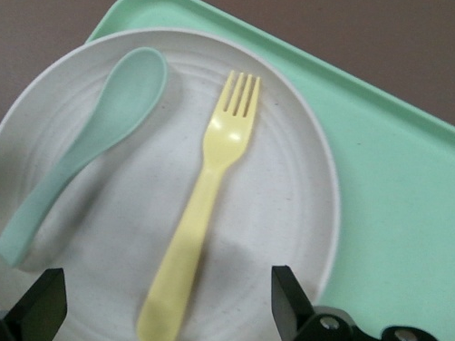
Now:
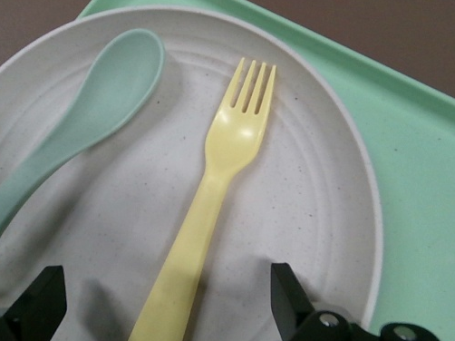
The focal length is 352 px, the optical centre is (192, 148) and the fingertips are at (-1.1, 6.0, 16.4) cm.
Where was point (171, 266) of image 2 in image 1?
[177, 242]
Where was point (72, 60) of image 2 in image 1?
[90, 73]
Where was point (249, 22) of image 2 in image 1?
[238, 39]
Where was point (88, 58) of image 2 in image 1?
[103, 71]
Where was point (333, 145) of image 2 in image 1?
[305, 143]
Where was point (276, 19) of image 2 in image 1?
[261, 34]
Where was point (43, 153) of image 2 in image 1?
[72, 154]
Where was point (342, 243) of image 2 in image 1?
[311, 221]
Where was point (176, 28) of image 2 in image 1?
[176, 45]
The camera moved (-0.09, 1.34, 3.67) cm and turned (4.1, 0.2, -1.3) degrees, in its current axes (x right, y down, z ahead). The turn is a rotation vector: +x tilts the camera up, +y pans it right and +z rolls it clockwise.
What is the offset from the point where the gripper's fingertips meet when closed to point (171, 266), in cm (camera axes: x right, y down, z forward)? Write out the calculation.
Same point in image 1: (177, 242)
Lens distortion: small
Corrected for the turn = (177, 242) rotated by (-4.1, -0.2, 1.3) degrees = (173, 269)
Disparity in y = 269 - 266 = 3 px, too small to triangulate
Estimated depth ~ 15.4 cm
Right of the camera = (x - centre x) * depth / focal length = (171 - 192) * 15.4 / 352 = -0.9 cm
Down from the camera = (y - centre y) * depth / focal length = (266 - 148) * 15.4 / 352 = 5.2 cm
From the fingertips = (right, down, depth) - fingertips = (-0.9, 5.2, 15.4) - (-1.1, 6.0, 16.4) = (0.2, -0.8, -1.0) cm
Between the fingers? yes
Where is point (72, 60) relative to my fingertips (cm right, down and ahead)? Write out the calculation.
Same point in image 1: (90, 73)
Lens distortion: small
Corrected for the turn = (90, 73) rotated by (-4.1, -0.2, 1.3) degrees = (91, 97)
Disparity in y = 97 - 60 = 37 px
Pixels from centre = 97 - 148 = -51 px
Depth = (focal length * move down - pixels from centre * move ahead) / disparity = (352 * 1.34 - (-51) * 3.67) / 37 = (471.68 - (-187.17)) / 37 = 658.85 / 37 = 17.8 cm
Right of the camera = (x - centre x) * depth / focal length = (72 - 192) * 17.8 / 352 = -6.1 cm
Down from the camera = (y - centre y) * depth / focal length = (60 - 148) * 17.8 / 352 = -4.5 cm
From the fingertips = (right, down, depth) - fingertips = (-6.1, -4.5, 17.8) - (-1.1, 6.0, 16.4) = (-5.0, -10.5, 1.4) cm
Between the fingers? no
